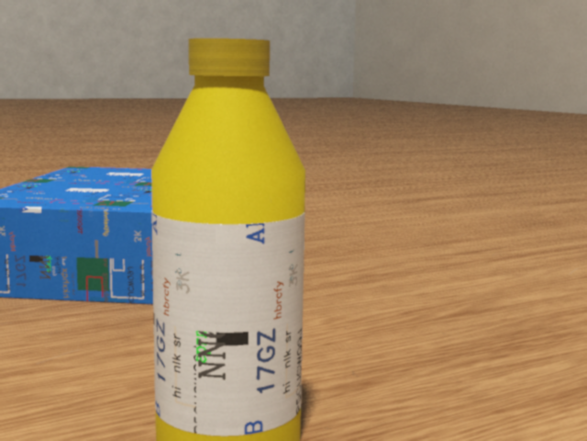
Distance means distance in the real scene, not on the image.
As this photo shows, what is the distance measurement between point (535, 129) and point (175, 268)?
1.96 m

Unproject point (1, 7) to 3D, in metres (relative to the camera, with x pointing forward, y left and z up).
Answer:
(3.233, 1.193, 0.867)

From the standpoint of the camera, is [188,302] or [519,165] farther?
[519,165]

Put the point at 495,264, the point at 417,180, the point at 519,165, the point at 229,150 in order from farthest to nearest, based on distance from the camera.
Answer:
1. the point at 519,165
2. the point at 417,180
3. the point at 495,264
4. the point at 229,150

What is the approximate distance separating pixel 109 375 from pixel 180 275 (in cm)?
12.5

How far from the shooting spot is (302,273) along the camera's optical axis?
30.3 cm

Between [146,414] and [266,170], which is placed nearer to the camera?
[266,170]

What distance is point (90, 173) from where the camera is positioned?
2.141ft

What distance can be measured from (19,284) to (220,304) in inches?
10.54

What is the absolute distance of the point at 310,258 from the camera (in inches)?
24.67

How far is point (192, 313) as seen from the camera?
284 millimetres

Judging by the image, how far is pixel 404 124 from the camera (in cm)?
218.5

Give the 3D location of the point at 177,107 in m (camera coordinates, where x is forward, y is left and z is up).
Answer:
(2.895, 0.424, 0.414)

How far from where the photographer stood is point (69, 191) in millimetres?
557

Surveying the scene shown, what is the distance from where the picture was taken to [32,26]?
3307 millimetres

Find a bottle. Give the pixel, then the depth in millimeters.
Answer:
(228, 257), 278 millimeters

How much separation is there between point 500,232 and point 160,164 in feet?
1.69

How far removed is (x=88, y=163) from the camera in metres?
1.21
